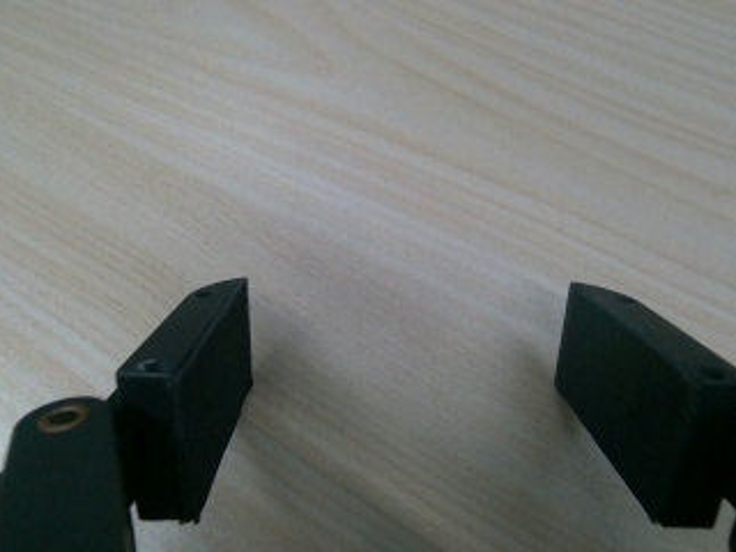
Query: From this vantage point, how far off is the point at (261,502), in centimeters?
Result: 9.7 cm
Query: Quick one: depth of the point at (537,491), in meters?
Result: 0.100 m
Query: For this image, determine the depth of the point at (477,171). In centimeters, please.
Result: 13.3 cm
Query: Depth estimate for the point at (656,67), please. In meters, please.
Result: 0.152 m
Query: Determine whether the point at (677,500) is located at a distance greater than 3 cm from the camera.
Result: yep
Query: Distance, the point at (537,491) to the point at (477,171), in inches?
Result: 3.1 in
